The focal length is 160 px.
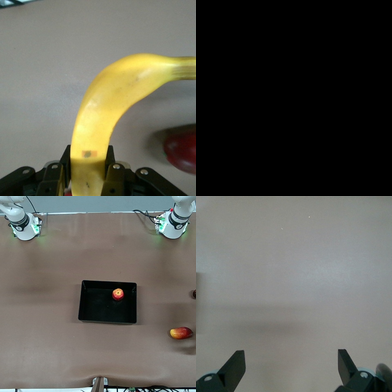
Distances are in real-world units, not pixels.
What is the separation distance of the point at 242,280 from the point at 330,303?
367mm

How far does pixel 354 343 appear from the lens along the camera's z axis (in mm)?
620

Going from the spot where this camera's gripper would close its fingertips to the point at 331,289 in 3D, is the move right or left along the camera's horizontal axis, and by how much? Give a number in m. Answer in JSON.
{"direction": "right", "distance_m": 0.150}

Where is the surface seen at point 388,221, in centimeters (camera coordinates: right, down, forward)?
(36.4, -27.8, 58.7)

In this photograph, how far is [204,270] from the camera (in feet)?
2.14

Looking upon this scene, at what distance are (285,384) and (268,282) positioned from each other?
1.393 feet

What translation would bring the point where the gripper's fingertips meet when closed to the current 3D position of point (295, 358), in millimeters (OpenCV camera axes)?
(9, 202, 479)

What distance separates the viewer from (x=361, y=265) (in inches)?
23.74

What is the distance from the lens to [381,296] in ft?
1.98

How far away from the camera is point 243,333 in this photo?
0.65 metres

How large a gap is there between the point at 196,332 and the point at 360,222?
79.5 cm

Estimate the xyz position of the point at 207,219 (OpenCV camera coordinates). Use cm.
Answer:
(-34.2, -29.8, 64.1)

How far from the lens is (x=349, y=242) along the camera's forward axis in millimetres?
602

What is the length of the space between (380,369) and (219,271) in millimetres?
660

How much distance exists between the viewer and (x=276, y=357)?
0.65 m

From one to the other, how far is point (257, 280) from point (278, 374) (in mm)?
396

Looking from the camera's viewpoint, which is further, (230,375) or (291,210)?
(291,210)

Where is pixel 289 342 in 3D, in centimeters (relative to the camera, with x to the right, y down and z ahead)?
(-1.9, 19.6, 64.1)

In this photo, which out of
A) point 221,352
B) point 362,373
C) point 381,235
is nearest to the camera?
point 362,373

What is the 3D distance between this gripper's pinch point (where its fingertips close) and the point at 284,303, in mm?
472

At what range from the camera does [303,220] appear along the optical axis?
0.61m

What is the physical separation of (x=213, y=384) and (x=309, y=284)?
0.54 m

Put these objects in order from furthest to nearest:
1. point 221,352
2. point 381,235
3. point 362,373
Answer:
point 221,352
point 381,235
point 362,373

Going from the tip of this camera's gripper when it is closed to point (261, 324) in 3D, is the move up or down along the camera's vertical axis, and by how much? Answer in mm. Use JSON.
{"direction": "down", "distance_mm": 63}

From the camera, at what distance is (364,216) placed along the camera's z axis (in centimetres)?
59.3

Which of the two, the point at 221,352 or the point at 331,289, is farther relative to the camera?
the point at 221,352

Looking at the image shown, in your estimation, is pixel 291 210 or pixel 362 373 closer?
pixel 362 373
